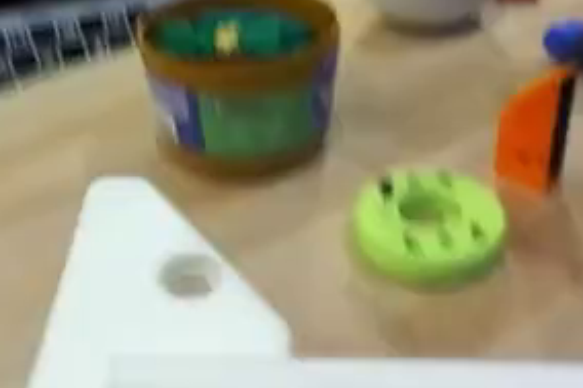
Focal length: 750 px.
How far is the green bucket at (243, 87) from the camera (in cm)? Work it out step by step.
True span ≈ 12.5 cm
Edge pixels: (155, 105), (337, 54)
Span in pixels = sqrt((337 - 155)^2 + (105 - 54)^2) = 189 px
Depth = focal length * true span / span in pixels = 750 * 12.5 / 189 = 49.6 cm
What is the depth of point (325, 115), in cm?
51.5
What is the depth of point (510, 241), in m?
0.446
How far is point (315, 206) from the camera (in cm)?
48.5
